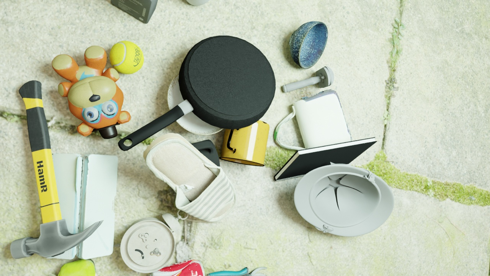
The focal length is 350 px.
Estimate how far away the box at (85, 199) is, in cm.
67.9
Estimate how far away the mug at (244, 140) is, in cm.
76.4
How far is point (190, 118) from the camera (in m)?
0.723
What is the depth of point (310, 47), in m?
0.826
